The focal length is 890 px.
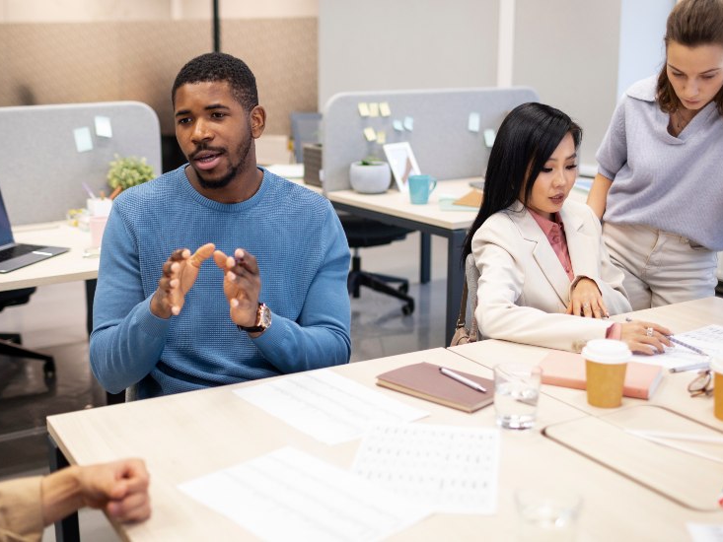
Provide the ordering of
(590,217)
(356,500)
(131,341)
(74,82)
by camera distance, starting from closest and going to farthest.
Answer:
(356,500) < (131,341) < (590,217) < (74,82)

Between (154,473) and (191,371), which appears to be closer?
(154,473)

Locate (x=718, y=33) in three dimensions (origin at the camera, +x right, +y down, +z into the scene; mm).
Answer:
(787, -524, 2011)

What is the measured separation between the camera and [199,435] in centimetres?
136

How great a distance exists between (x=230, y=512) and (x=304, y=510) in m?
0.09

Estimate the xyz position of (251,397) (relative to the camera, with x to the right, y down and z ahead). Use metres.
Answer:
(-0.19, 0.22, 1.51)

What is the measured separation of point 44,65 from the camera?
18.5ft

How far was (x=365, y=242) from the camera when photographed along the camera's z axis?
411 centimetres

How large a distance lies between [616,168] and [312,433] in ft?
4.75

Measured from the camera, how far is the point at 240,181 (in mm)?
1699

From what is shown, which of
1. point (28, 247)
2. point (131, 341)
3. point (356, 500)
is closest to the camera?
point (356, 500)

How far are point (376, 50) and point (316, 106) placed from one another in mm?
599

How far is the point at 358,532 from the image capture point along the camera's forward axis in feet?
3.55

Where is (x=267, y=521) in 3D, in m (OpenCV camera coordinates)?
(-0.12, 0.31, 1.10)

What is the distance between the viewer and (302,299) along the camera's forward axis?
5.76 ft

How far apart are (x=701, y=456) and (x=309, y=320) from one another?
0.75 meters

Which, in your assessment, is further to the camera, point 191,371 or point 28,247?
point 28,247

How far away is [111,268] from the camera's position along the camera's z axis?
1679 millimetres

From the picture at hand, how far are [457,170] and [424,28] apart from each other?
78.2 inches

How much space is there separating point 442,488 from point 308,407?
1.09 feet

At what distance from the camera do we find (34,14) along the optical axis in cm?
560

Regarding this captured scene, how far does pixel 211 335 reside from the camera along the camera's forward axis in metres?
1.67
